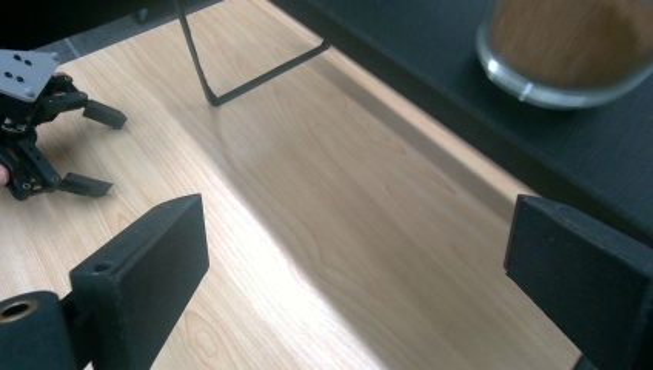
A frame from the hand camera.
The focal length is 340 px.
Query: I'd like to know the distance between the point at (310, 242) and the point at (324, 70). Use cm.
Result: Around 24.7 centimetres, point to point.
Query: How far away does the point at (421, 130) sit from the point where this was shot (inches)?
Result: Approximately 15.6 inches.
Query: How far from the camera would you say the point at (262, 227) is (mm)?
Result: It's about 325 millimetres away.
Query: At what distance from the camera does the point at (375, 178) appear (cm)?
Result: That's 35.8 centimetres.
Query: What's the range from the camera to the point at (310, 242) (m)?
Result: Roughly 0.318 metres from the viewpoint.
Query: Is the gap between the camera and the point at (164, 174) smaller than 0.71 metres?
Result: yes
